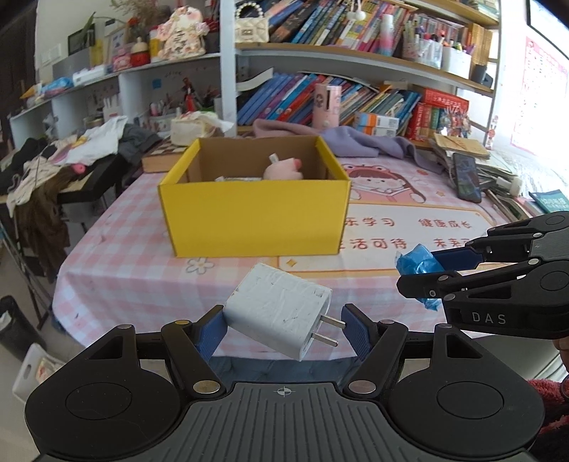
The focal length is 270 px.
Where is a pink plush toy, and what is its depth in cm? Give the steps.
Location: (285, 169)
Edge pixels: (267, 167), (301, 167)
Size in the image = 301 - 267 = 34 px
Real size ≈ 6.0 cm
Depth = focal length × real size / size in the image = 270 × 6.0 / 34 = 47.6 cm
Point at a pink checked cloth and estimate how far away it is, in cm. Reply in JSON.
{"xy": [123, 275], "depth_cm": 33.6}
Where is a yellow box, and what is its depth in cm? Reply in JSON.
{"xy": [212, 219], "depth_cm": 33.3}
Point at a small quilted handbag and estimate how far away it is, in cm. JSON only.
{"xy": [249, 29], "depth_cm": 58.7}
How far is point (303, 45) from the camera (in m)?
0.635
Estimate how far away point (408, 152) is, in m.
0.766
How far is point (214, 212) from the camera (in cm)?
32.7
